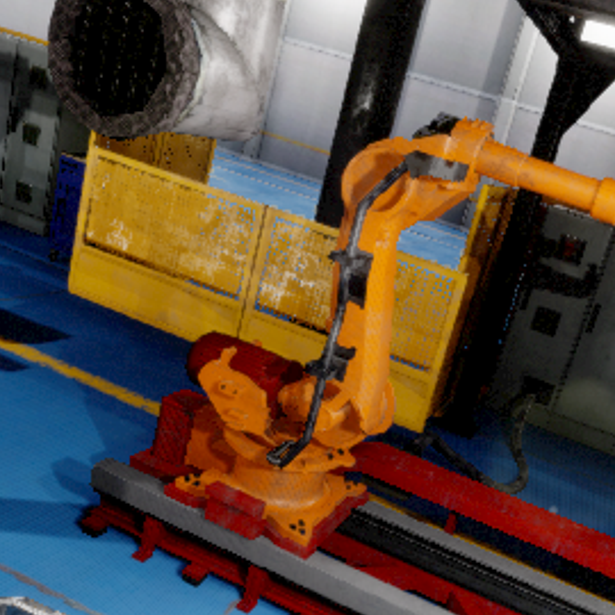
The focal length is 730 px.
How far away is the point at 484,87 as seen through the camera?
2163 centimetres

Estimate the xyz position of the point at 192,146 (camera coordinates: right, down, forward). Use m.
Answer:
(-1.25, -1.85, 9.06)

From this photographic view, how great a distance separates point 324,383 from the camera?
341cm

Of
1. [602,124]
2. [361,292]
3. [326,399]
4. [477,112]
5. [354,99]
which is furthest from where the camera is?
[477,112]

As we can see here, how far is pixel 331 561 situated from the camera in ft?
12.0

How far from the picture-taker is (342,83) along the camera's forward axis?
2374 cm

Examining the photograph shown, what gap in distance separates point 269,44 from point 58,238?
20.4ft

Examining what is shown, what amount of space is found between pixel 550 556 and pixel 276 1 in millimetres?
3888

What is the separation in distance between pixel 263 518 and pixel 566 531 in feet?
5.62

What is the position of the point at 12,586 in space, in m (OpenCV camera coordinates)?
(-1.34, 1.33, 3.69)

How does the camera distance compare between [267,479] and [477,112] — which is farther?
[477,112]

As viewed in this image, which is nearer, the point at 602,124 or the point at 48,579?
the point at 48,579

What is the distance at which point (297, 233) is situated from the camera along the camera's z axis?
267 inches

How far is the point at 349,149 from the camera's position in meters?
7.43

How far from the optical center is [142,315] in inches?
303

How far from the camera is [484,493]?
13.8 ft

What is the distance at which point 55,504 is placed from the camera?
4391 mm

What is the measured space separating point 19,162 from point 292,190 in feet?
38.5

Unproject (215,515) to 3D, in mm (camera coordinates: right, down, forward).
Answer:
(-434, 1064, 3783)

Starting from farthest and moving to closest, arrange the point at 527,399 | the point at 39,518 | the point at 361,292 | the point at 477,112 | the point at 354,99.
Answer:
the point at 477,112 > the point at 354,99 > the point at 527,399 > the point at 39,518 > the point at 361,292

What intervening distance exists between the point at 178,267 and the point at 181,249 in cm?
18

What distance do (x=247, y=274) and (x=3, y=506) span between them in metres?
3.30

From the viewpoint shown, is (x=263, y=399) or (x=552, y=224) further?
(x=552, y=224)
